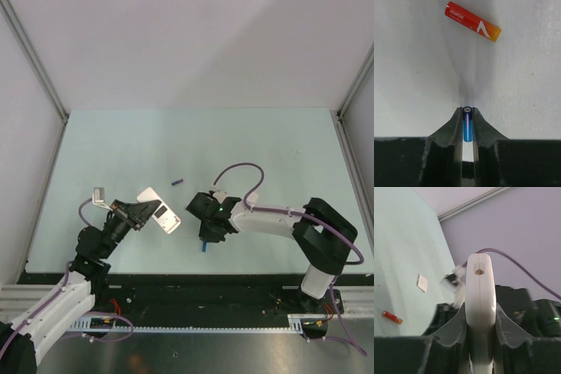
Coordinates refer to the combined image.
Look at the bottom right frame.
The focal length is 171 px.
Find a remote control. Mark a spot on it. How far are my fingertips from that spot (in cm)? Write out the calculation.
Where the fingertips would meet: pixel (482, 301), depth: about 14.9 cm
Remote control: pixel (480, 279), depth: about 10.5 cm
Forward = object depth - fingertip depth = 10.5 - 14.9 = -4.4 cm
Right of the fingertips: about -0.1 cm
Down from the fingertips: about -1.8 cm
Straight-line distance = sqrt(forward^2 + right^2 + down^2) = sqrt((-4.4)^2 + (-0.1)^2 + (-1.8)^2) = 4.8 cm
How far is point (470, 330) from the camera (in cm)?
9.9
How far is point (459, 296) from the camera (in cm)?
31.5
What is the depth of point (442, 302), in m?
0.57
